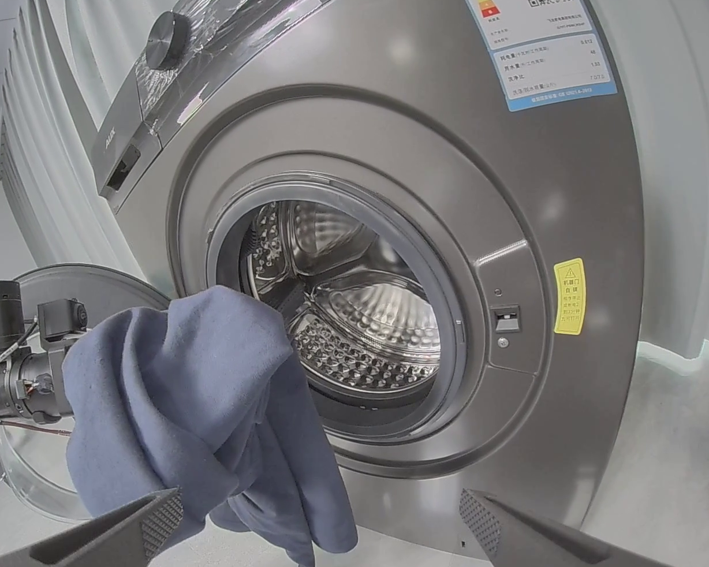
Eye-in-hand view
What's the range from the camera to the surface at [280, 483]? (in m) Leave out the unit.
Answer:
0.179
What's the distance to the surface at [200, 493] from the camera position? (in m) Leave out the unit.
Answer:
0.115
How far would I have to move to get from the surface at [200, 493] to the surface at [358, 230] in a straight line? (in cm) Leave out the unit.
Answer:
50.7
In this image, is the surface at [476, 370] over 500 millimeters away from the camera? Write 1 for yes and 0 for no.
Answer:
0
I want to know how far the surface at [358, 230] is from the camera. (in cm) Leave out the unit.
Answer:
57.1
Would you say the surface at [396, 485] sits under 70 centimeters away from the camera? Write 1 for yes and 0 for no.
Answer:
1
